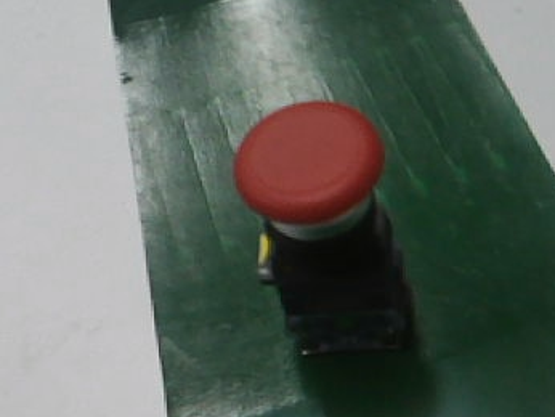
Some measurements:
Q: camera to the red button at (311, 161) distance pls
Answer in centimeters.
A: It's 18.6 centimeters away.
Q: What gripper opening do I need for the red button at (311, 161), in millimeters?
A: 35 millimeters
